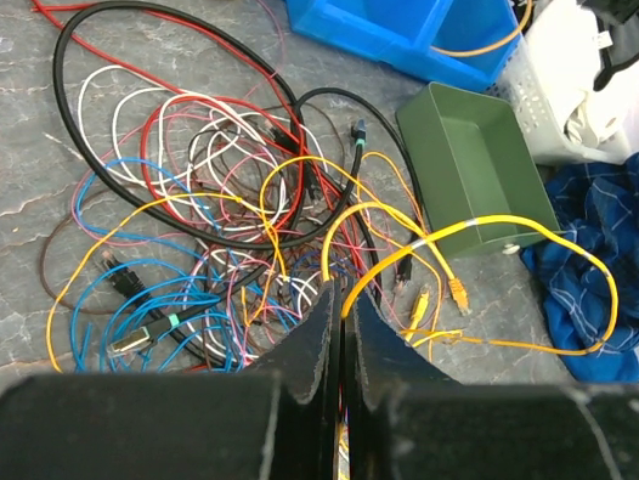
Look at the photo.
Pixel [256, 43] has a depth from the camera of 0.476 meters.
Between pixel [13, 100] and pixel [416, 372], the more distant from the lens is pixel [13, 100].
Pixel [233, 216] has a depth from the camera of 0.383 meters.
